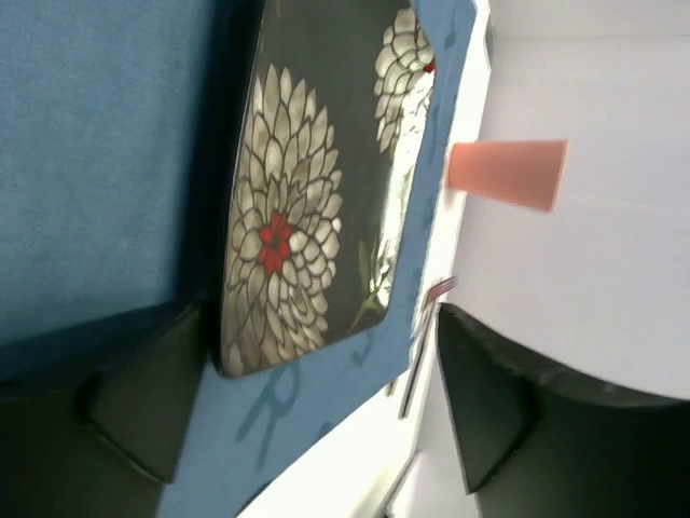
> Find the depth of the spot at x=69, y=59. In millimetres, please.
101 mm
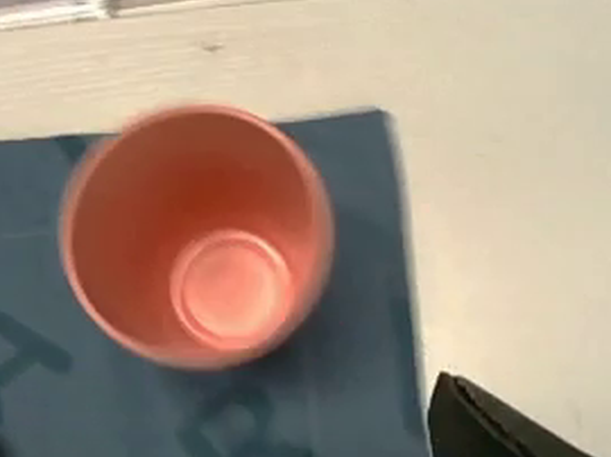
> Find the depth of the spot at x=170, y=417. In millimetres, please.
398 mm
